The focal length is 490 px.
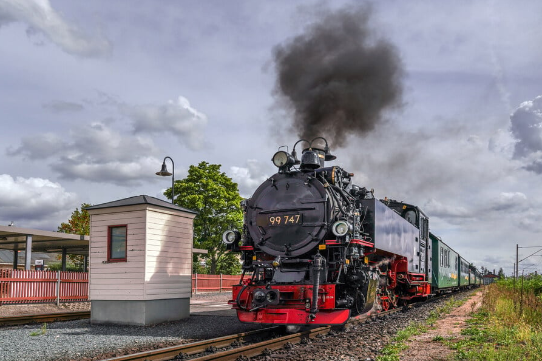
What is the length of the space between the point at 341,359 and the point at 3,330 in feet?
22.8

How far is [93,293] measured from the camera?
1112 centimetres

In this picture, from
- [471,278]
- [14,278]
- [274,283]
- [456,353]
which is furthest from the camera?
[471,278]

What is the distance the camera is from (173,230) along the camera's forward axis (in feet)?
38.2

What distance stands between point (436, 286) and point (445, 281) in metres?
2.61

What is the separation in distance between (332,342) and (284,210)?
2.95 metres

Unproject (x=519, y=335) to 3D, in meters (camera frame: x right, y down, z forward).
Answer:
(3.78, 2.36, 7.43)

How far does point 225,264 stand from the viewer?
35.5m

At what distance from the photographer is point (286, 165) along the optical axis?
10.4 m

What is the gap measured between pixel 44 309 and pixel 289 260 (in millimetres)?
10111

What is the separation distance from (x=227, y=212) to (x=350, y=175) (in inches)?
900

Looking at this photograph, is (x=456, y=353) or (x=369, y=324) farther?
(x=369, y=324)

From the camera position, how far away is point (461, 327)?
977cm

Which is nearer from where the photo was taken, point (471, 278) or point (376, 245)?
point (376, 245)

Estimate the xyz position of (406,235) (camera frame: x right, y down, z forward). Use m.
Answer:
(3.61, 1.46, 13.05)

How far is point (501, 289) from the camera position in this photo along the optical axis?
1994 cm

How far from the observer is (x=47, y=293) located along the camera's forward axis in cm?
1586

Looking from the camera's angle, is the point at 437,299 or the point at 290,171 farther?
the point at 437,299

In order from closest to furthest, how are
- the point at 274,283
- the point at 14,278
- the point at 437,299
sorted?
1. the point at 274,283
2. the point at 14,278
3. the point at 437,299

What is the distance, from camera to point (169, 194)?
102ft

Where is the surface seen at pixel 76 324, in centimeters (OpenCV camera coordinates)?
(-421, 314, 1066)

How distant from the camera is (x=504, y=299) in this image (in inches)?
546

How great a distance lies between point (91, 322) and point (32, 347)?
3580 millimetres
